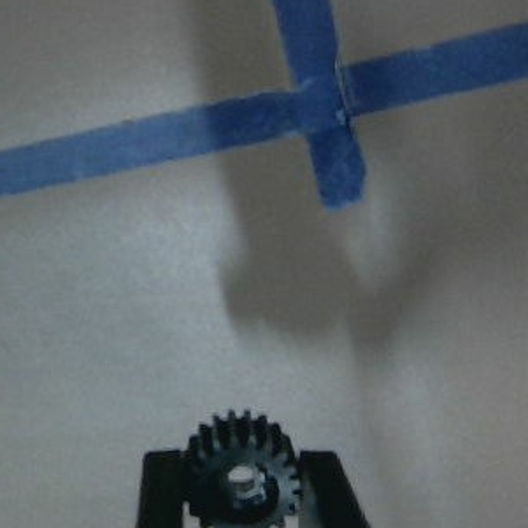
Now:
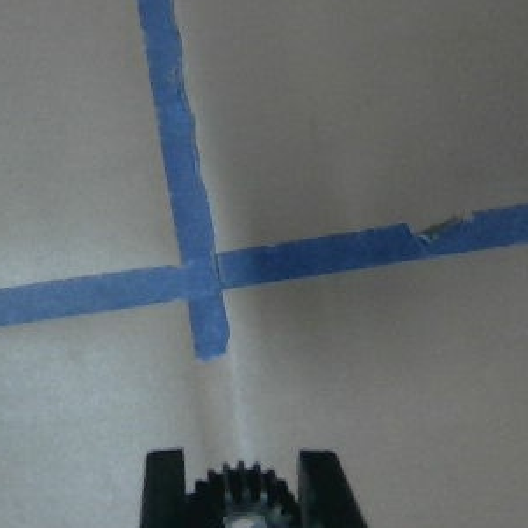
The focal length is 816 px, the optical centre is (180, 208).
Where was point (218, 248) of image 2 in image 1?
[344, 59]
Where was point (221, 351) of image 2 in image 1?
[356, 196]
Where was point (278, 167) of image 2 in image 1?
out of view
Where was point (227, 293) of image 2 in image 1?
[359, 121]
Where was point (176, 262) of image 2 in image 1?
[286, 84]
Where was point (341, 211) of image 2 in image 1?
out of view
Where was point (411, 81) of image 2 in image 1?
out of view
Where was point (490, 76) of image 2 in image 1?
out of view
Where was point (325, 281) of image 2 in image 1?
[504, 93]
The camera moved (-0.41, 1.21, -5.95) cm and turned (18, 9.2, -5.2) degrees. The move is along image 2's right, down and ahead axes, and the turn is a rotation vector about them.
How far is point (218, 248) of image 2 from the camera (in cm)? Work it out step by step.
Same point in image 1: (344, 59)
Lens distortion: small
With the camera's turn undone = (344, 59) rotated by (-18, -9.2, 5.2) degrees = (210, 327)
Disparity in y = 327 − 248 = 79 px
Pixels from centre = 327 − 208 = 119 px
Depth = (focal length × move down − pixels from centre × move ahead) / disparity = (816 × 1.21 − 119 × (-5.95)) / 79 = (987.36 − (-708.05)) / 79 = 1695.41 / 79 = 21.5 cm
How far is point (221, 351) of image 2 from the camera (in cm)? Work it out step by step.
Same point in image 1: (356, 196)
Lens distortion: small
With the camera's turn undone = (356, 196) rotated by (-18, -9.2, 5.2) degrees = (215, 468)
Disparity in y = 468 − 351 = 117 px
Pixels from centre = 468 − 208 = 260 px
Depth = (focal length × move down − pixels from centre × move ahead) / disparity = (816 × 1.21 − 260 × (-5.95)) / 117 = (987.36 − (-1547)) / 117 = 2534.36 / 117 = 21.7 cm
